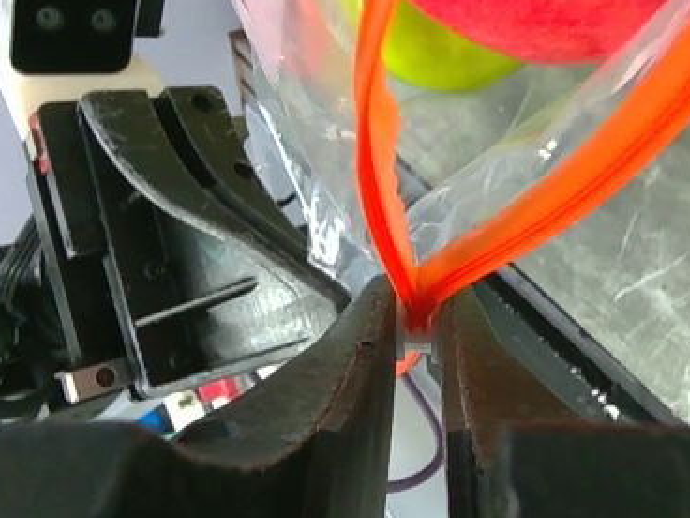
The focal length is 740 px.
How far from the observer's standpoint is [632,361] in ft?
0.991

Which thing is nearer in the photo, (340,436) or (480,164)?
(340,436)

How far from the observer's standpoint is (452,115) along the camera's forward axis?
0.369 m

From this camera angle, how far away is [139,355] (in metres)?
0.238

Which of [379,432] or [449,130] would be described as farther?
[449,130]

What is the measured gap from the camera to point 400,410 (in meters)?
0.621

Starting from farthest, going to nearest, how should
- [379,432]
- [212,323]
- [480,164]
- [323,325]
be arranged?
[480,164], [212,323], [323,325], [379,432]

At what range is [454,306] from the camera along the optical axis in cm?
12.4

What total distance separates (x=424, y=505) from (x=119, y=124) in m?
0.536

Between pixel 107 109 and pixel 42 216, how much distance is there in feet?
0.142

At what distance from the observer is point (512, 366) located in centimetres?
9.6

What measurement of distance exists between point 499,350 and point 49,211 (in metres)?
0.192

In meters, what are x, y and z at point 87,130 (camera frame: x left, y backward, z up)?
(0.082, -0.246, 0.042)

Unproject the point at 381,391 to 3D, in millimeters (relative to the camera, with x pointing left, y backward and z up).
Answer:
(-6, -118, -21)

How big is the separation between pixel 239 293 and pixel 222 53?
0.511 m

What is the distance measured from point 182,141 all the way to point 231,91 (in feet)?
1.600

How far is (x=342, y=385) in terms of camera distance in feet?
0.303

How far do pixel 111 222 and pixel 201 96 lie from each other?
0.182ft

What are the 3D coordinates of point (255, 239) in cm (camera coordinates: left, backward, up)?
(2.5, -21.5, 0.6)

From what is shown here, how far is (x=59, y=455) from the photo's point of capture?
1.41 inches

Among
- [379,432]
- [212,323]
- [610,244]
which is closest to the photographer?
[379,432]

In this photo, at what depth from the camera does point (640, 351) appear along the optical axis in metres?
0.295

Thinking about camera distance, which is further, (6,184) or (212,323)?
(6,184)
